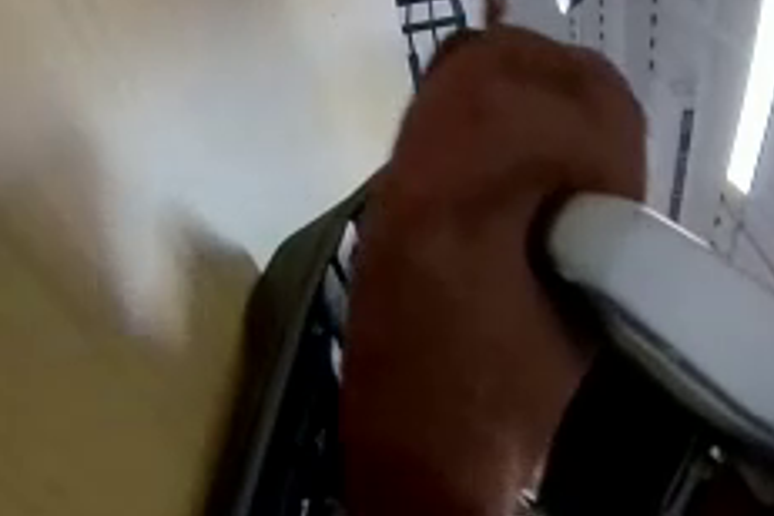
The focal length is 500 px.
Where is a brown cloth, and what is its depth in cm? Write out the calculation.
Location: (467, 366)
Opposite edges: (358, 271), (587, 344)
Size in pixels = sqrt((587 - 358)^2 + (344 - 271)^2) = 240 px
True size ≈ 5.5 cm
Depth = focal length * true size / size in pixels = 500 * 5.5 / 240 = 11.5 cm
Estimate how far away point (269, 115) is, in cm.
16.7
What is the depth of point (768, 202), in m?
3.103
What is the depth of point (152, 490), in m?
0.083
